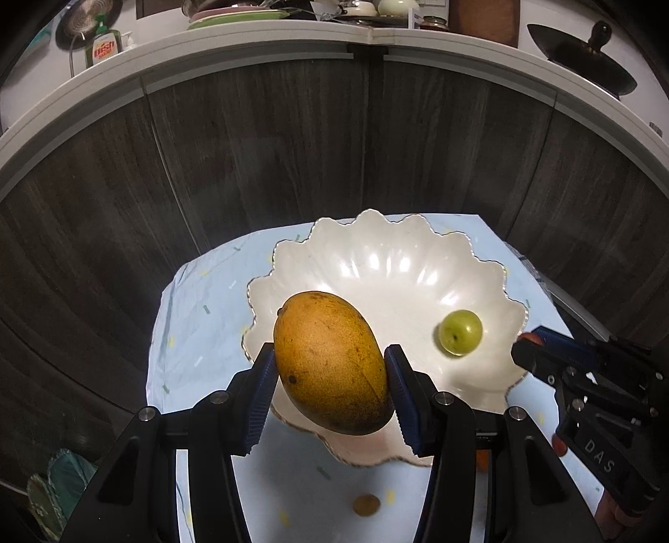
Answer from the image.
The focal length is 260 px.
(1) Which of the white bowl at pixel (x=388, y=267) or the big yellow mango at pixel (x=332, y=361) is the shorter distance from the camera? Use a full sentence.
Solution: Looking at the white bowl at pixel (x=388, y=267) and the big yellow mango at pixel (x=332, y=361), what sits nearer the lens is the big yellow mango.
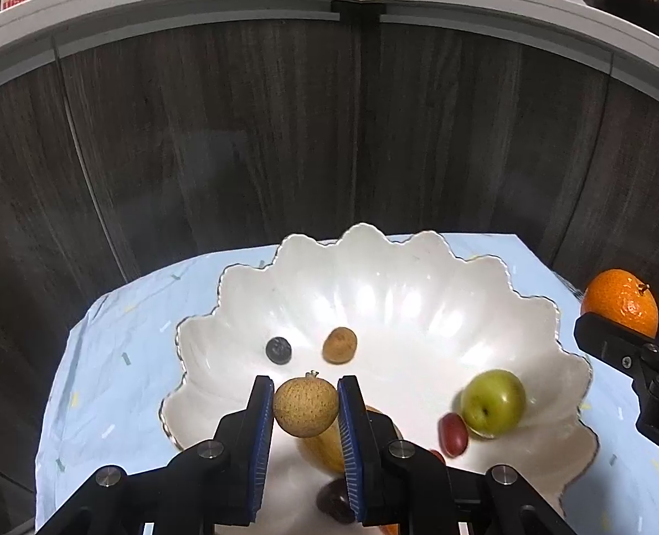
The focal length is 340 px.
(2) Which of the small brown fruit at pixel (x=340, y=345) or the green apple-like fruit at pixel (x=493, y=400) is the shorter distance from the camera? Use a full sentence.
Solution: Looking at the small brown fruit at pixel (x=340, y=345) and the green apple-like fruit at pixel (x=493, y=400), what sits nearer the lens is the green apple-like fruit.
